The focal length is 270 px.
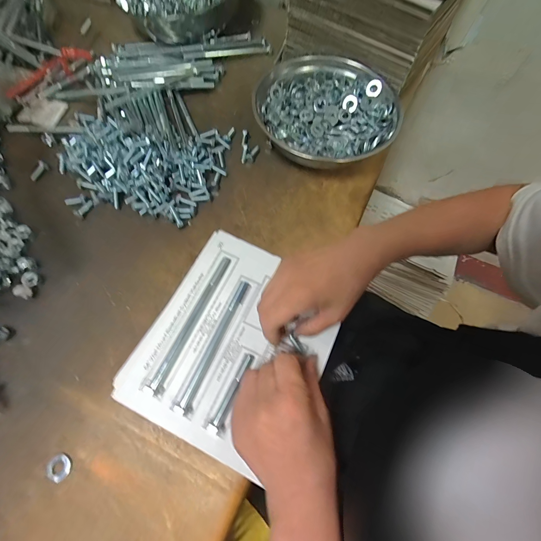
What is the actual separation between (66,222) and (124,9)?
42.6 centimetres

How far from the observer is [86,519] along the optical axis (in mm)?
272

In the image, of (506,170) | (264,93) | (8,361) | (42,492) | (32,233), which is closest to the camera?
(42,492)

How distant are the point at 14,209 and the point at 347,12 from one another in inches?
22.62

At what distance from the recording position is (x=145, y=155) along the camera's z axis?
0.406 meters

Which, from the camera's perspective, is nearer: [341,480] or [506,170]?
[341,480]

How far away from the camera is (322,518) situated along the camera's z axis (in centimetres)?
20.1

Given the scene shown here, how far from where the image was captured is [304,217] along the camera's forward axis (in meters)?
0.410

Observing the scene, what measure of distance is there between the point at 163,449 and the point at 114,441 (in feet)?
0.177

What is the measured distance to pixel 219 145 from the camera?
44.8 cm

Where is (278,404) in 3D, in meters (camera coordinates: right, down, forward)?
(0.006, 0.106, 0.215)

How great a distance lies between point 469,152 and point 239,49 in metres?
0.635

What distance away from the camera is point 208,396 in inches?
11.49

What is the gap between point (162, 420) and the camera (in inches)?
11.10

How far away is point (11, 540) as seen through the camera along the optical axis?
26.6cm

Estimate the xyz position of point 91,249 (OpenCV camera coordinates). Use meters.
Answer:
(-0.248, -0.029, 0.378)

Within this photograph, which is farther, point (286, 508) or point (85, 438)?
point (85, 438)

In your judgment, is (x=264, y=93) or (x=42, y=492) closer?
(x=42, y=492)

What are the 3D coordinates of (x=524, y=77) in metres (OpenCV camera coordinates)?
(0.518, -0.393, 0.556)

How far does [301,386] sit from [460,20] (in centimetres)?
79.1

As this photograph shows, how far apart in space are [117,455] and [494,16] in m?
0.991

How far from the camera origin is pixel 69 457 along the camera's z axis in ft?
0.957

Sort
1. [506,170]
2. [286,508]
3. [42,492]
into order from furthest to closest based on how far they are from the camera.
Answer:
[506,170] → [42,492] → [286,508]
